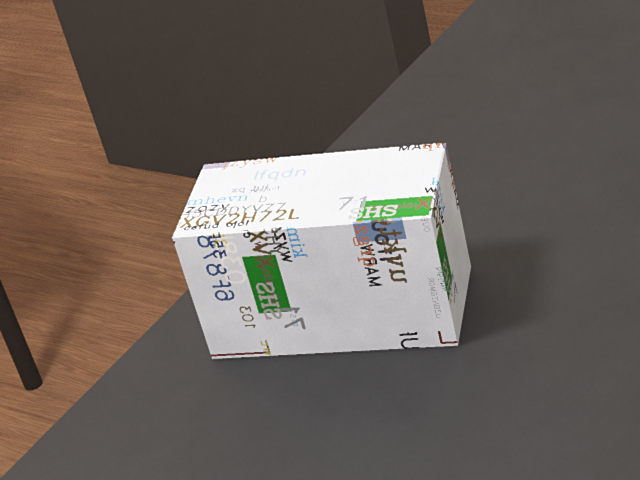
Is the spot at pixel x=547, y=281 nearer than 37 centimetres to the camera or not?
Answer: No.
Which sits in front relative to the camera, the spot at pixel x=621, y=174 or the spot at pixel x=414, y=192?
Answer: The spot at pixel x=414, y=192 is closer.
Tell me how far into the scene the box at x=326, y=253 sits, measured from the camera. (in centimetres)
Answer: The camera is 69.9 centimetres from the box at x=326, y=253.
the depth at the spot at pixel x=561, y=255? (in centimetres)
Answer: Approximately 75.9 centimetres.
